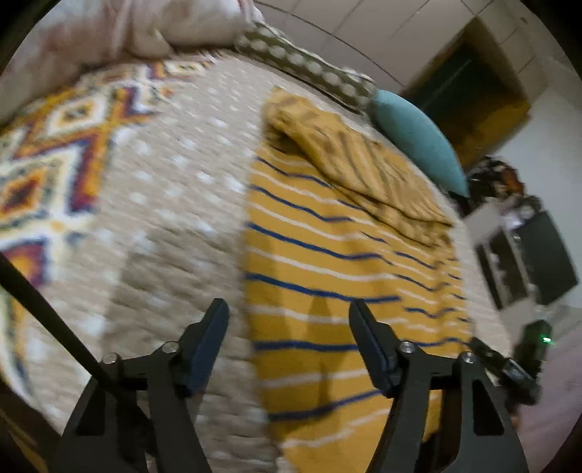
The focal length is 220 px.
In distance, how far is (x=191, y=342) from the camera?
73 mm

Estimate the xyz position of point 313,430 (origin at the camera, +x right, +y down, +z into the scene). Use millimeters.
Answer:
(14, 107, 95)

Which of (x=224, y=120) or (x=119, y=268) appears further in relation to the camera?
(x=224, y=120)

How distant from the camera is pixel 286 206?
194 mm

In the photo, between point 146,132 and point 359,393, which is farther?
point 146,132

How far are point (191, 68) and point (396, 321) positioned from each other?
1.565ft

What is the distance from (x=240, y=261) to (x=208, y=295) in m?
0.04

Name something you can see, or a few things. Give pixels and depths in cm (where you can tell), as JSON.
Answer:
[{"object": "beige dotted quilt", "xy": [175, 204], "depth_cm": 14.5}, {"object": "patterned blanket", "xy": [55, 146]}, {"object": "teal pillow", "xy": [418, 142], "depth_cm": 51.9}, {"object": "dotted bolster", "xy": [302, 69], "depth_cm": 44.8}]

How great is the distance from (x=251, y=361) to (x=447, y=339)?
221 mm

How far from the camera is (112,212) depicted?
0.11 meters

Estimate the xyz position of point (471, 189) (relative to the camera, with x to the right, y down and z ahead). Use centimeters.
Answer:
(195.7, -58.5, 175.7)

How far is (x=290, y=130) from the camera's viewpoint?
222 mm

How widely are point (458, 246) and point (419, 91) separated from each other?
308.3 centimetres

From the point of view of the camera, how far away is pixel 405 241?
0.28 metres

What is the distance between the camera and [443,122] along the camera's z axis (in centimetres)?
233.1

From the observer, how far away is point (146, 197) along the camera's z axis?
134mm

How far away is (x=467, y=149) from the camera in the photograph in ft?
6.35

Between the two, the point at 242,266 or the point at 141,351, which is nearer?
the point at 141,351
